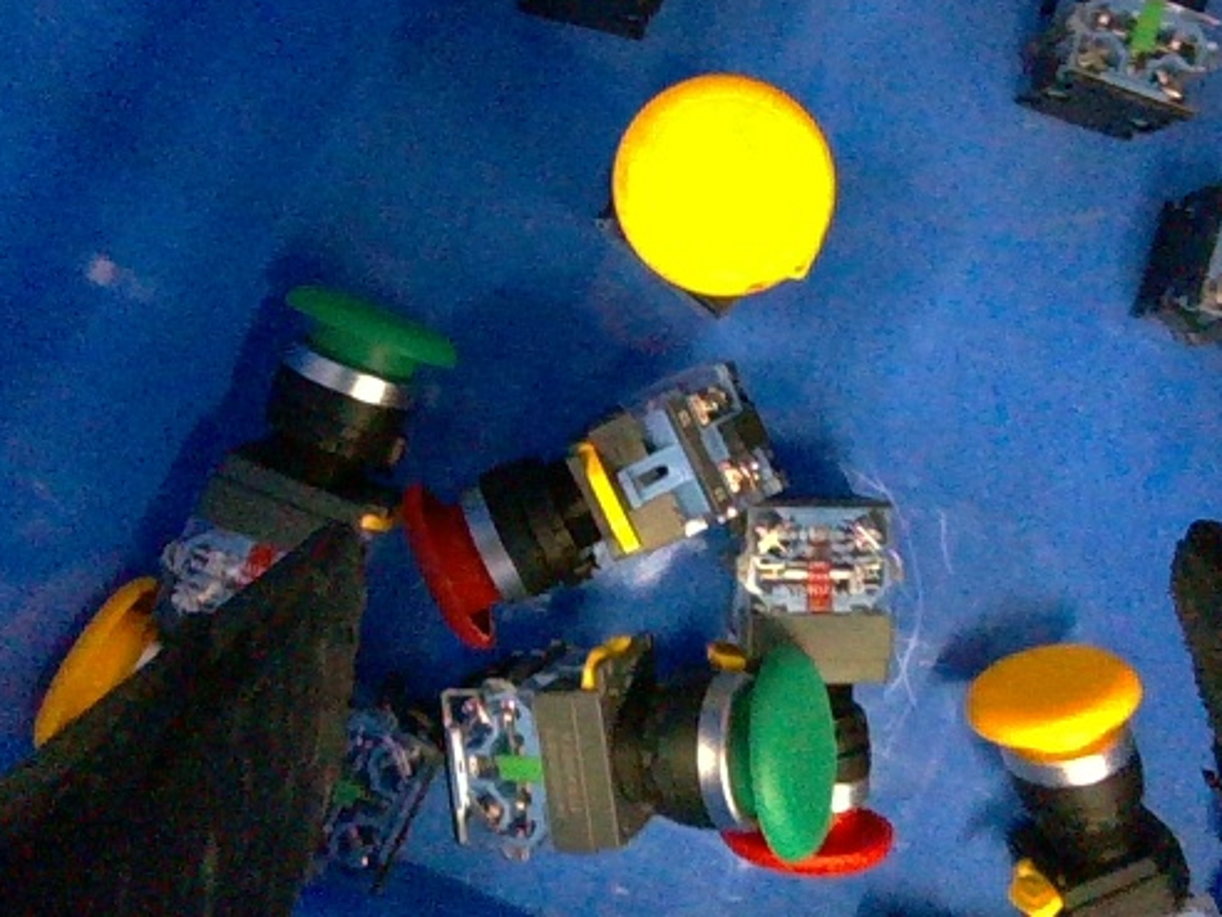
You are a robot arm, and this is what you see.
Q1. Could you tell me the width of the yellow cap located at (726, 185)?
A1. About 3.6 centimeters.

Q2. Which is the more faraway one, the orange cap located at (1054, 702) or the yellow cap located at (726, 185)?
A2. The orange cap.

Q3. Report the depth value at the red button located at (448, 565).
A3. About 19.0 centimeters.

